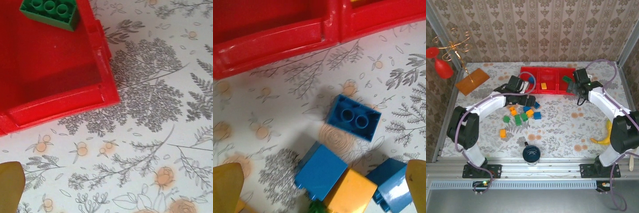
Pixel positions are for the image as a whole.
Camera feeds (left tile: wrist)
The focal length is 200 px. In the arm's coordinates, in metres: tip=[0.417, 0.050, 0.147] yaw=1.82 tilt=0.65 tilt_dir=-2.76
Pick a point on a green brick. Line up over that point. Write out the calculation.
Green brick: pixel (49, 8)
Going straight down, the gripper lands at: (136, 150)
Offset right in the image ≈ -0.095 m
Offset up in the image ≈ 0.162 m
Image right, in the arm's axes = (cos(yaw), sin(yaw)) = (cos(1.82), sin(1.82)) = (-0.247, 0.969)
Image up, in the arm's axes = (-sin(yaw), cos(yaw)) = (-0.969, -0.247)
Move = offset right · image right + offset up · image up = -0.095 · (-0.247, 0.969) + 0.162 · (-0.969, -0.247) = (-0.134, -0.132) m
Target = tip + move = (0.417, 0.050) + (-0.134, -0.132) = (0.283, -0.082) m
Distance to move = √((-0.134)² + (-0.132)²) = 0.188 m
Lined up before the move (within 0.02 m)? 0.188 ≥ 0.02, so no
